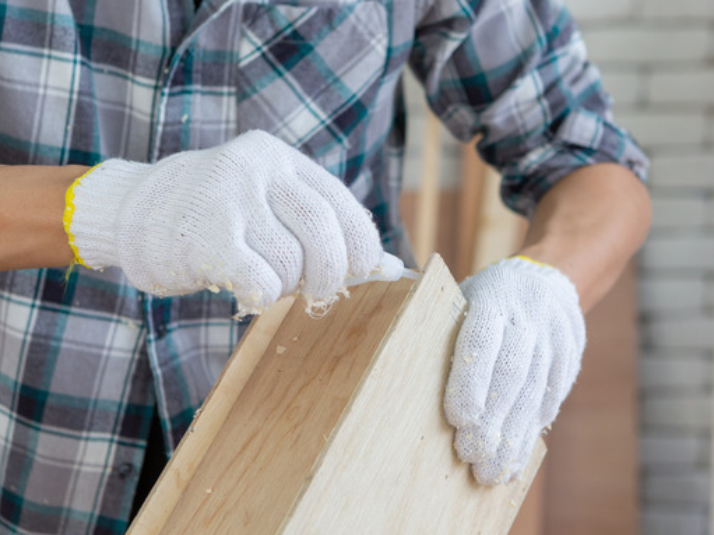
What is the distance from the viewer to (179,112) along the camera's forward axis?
969mm

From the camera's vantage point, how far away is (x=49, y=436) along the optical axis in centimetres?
104

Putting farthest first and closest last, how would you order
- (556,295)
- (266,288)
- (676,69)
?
(676,69) → (556,295) → (266,288)

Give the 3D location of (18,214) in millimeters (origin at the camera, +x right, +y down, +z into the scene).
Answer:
(-277, -44, 750)

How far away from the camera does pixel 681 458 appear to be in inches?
90.7

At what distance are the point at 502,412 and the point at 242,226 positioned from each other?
32cm

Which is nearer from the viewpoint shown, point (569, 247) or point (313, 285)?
point (313, 285)

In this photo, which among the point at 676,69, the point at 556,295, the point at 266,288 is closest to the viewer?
the point at 266,288

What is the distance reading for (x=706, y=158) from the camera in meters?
2.18

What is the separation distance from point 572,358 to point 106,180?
50cm

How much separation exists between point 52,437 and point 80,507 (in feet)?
0.29

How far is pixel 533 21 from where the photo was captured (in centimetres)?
114

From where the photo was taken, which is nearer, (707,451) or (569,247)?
(569,247)

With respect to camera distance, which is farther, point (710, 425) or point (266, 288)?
point (710, 425)

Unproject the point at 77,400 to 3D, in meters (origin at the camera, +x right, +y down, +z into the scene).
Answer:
(-0.31, 0.15, 1.02)

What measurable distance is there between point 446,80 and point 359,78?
17 centimetres

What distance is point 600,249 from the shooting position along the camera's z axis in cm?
112

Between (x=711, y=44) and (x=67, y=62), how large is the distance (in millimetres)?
1682

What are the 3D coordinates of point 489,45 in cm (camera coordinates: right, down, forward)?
(17, -28, 113)

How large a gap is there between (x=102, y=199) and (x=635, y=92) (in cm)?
172

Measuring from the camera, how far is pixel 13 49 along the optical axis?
3.08 feet

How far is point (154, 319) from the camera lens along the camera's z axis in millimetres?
1007

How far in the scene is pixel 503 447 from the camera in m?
0.86
